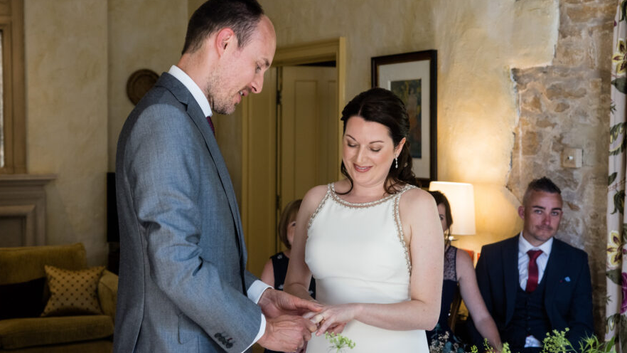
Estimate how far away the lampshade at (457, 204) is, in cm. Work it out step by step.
Edge pixels: (452, 182), (452, 235)
True size ≈ 30.6 cm
Size in pixels = 235 - 182 = 53 px
Focal length ≈ 750 px
Distance = focal length * true size / size in pixels = 750 * 30.6 / 53 = 433.0 cm
